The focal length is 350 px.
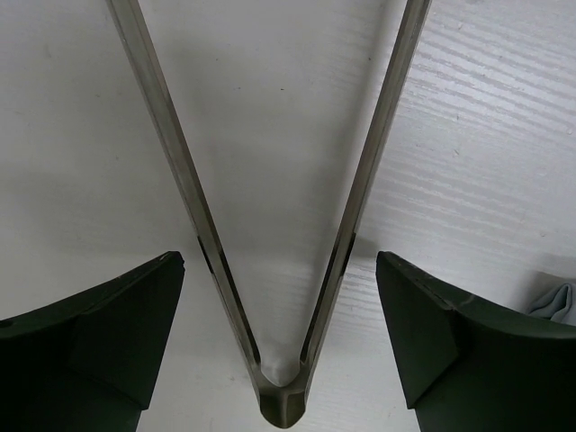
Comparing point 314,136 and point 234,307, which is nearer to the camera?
point 314,136

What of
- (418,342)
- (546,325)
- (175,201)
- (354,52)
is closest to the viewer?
(546,325)

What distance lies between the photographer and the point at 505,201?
14.5 cm

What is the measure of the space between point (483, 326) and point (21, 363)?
87mm

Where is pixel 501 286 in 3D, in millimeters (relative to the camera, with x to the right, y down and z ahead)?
(96, 30, 158)

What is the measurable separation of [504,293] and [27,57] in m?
0.220

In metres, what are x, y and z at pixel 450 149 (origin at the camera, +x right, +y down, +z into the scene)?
(0.063, -0.028, 0.138)

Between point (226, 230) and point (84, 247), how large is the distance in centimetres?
6.6

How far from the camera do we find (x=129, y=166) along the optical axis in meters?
0.144

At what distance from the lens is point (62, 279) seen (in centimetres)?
16.4

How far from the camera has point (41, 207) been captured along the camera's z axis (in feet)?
0.497

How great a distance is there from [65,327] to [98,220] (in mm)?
88

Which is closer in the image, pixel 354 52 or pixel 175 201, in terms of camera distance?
pixel 354 52

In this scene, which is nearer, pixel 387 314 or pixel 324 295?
pixel 387 314

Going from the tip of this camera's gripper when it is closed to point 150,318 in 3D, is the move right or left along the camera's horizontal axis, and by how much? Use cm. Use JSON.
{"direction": "left", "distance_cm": 4.1}

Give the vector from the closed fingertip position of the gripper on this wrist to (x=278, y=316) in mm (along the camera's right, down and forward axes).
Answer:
(0, 29, 17)

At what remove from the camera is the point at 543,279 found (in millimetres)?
157

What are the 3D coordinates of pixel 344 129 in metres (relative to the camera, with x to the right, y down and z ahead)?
(0.021, -0.036, 0.137)

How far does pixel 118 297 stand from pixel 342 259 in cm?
9.2

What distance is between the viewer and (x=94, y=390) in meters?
0.085

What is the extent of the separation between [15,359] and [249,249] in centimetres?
10.0

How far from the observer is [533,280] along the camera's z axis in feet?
0.514

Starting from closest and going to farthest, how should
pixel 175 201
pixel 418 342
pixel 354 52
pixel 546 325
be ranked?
pixel 546 325 → pixel 418 342 → pixel 354 52 → pixel 175 201

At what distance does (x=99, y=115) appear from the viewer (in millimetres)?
138

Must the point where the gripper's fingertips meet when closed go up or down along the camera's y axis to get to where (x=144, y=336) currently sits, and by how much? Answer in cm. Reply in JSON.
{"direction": "down", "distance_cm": 2.1}

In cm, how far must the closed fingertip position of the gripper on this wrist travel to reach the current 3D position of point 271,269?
1.1

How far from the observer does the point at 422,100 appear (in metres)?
0.133
